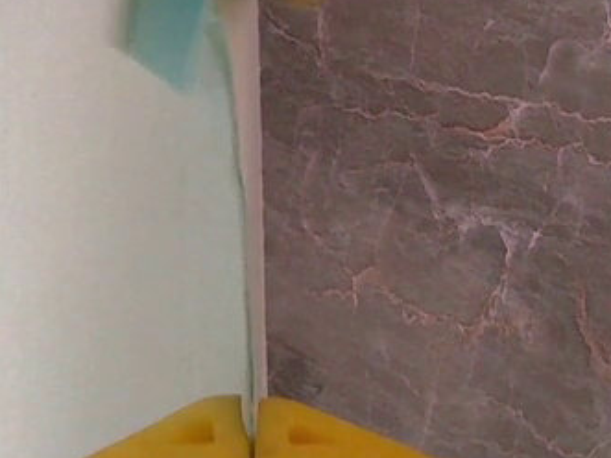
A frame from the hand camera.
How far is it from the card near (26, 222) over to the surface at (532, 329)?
0.121 m.

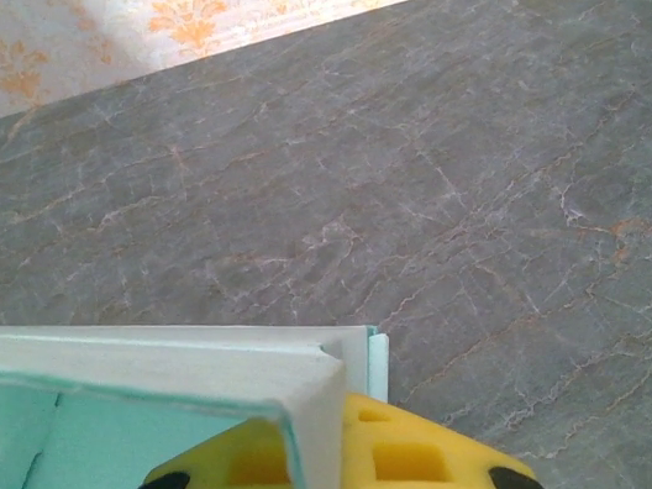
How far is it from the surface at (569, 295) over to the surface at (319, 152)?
0.162 m.

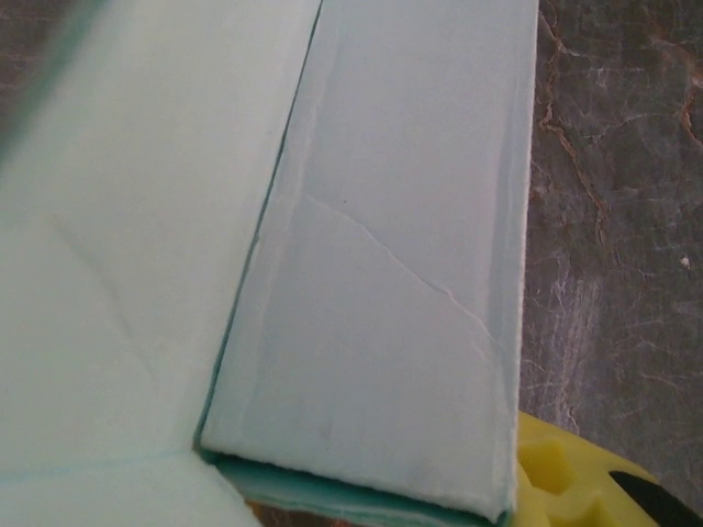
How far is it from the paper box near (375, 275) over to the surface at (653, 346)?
0.156 m.

